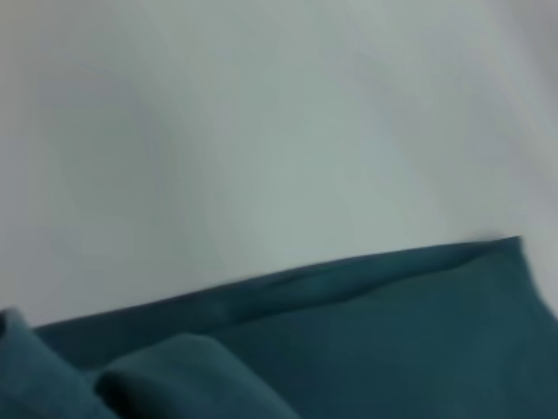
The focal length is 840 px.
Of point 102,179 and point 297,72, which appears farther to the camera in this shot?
point 297,72

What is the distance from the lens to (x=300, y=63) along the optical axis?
0.495 meters

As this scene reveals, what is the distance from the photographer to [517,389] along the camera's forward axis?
0.462 meters

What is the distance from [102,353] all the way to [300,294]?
0.111 metres

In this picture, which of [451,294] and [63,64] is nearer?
[63,64]

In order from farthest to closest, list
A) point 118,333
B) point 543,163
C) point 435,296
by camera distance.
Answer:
point 543,163, point 435,296, point 118,333

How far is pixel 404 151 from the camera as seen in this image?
0.510 meters

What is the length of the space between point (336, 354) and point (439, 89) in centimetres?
22.1

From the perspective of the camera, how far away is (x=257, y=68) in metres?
0.474

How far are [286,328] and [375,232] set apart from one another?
0.093 meters

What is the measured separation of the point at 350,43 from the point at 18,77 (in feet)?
0.719

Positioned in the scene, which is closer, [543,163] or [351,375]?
[351,375]

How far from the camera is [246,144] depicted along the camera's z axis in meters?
0.445

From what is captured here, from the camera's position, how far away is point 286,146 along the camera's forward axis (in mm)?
460

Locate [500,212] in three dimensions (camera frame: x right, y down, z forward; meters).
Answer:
(0.134, 0.002, 0.532)

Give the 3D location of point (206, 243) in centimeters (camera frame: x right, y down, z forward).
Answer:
(-3.5, 1.6, 40.4)

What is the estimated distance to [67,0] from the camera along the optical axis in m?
0.422

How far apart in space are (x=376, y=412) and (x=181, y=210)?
133 mm

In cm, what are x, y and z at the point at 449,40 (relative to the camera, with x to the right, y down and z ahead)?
(11.3, -11.3, 58.2)

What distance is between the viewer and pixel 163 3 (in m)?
0.457

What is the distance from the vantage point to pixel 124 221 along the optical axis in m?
0.385

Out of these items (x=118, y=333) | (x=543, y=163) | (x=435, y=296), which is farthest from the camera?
(x=543, y=163)

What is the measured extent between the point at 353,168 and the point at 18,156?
0.193 meters
